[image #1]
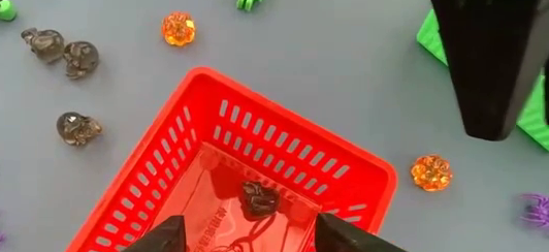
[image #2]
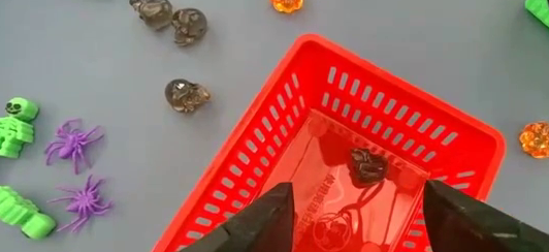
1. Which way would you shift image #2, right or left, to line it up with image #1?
Left.
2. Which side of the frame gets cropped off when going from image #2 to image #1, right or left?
Left.
